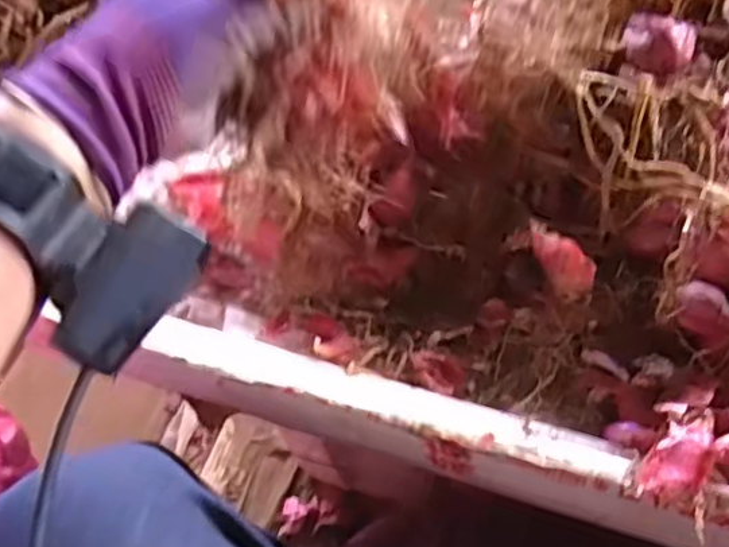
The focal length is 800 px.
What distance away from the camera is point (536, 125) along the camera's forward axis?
46.7 centimetres

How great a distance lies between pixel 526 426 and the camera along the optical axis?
1.324 feet

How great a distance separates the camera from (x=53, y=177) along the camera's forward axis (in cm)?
33.8

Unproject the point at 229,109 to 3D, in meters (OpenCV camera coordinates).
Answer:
(-0.058, -0.072, 0.419)

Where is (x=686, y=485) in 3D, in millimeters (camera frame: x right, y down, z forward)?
(158, 104, 357)

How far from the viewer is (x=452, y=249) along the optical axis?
476 millimetres

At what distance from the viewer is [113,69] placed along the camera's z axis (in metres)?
0.357

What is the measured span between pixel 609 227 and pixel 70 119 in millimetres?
271

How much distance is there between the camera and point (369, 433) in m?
0.415

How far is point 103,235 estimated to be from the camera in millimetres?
350

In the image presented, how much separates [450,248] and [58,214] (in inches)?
8.40

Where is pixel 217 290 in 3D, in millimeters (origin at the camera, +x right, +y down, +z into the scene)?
(-83, 16, 512)

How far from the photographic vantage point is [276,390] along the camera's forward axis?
1.408 ft

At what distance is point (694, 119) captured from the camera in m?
0.430
